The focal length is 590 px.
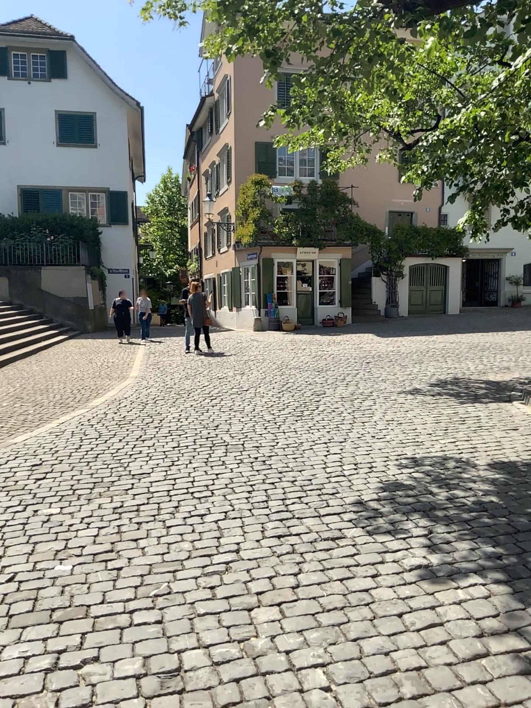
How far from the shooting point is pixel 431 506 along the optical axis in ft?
13.3

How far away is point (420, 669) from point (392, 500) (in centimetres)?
178

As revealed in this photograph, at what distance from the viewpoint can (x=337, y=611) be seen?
2859 mm

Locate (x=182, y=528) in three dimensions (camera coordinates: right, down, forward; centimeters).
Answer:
(-55, 116, 388)

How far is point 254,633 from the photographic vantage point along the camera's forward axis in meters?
2.69

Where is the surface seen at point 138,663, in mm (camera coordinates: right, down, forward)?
(-546, 1327, 2504)

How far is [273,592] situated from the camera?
3.04m

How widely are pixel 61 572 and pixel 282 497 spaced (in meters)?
1.62

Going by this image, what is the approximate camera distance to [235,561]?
3.40 metres

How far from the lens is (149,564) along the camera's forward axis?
3402mm

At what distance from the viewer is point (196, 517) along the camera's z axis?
405 cm

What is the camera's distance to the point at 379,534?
12.2 ft

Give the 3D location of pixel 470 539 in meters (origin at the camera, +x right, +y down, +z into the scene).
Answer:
(1.25, 1.15, 3.60)

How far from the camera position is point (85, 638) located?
106 inches
